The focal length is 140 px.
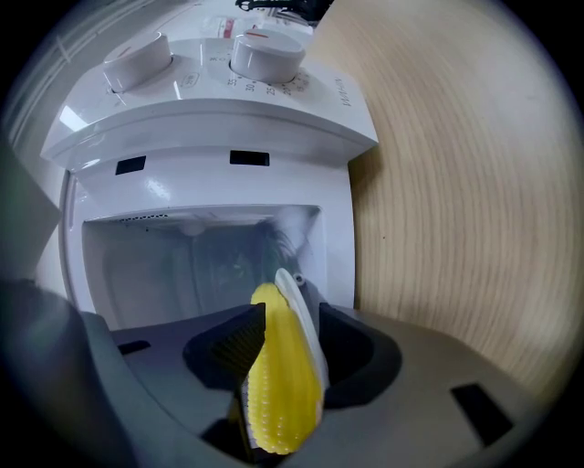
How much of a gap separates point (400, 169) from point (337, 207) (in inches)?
2.19

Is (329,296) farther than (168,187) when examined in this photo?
Yes

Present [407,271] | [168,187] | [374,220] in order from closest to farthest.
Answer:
[168,187] < [407,271] < [374,220]

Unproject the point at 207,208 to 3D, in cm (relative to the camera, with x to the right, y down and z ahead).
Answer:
(-4.9, -1.5, 7.2)

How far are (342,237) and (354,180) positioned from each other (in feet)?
0.200

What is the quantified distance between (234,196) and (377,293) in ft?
0.437

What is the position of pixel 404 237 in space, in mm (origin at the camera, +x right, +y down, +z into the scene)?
(80, 2, 83)

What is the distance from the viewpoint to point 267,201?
79 mm

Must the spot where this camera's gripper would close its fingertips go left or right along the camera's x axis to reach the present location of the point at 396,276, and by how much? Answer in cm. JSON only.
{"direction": "right", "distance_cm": 8.7}

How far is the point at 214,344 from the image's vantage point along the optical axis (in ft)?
0.137

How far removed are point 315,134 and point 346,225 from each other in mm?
67

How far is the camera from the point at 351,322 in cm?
6.2

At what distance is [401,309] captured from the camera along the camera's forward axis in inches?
3.27

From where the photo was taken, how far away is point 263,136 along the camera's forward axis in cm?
6.8

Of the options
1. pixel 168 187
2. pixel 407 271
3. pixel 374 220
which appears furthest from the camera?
pixel 374 220

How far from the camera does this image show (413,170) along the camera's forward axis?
7.1 centimetres

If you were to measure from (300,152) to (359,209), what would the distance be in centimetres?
7.3

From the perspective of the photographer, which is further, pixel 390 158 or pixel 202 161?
pixel 390 158

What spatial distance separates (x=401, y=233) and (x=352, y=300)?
0.067m

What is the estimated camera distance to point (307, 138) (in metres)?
0.073

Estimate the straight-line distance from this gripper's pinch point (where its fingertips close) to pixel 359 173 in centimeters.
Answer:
13.0

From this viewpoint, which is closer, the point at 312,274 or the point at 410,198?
the point at 410,198

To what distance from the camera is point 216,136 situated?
6.1cm

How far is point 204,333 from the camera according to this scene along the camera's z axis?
47mm

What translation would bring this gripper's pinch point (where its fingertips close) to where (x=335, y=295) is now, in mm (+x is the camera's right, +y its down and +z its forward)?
(40, -6, -7)

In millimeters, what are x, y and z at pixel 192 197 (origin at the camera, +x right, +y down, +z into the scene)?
(-54, -20, 64)
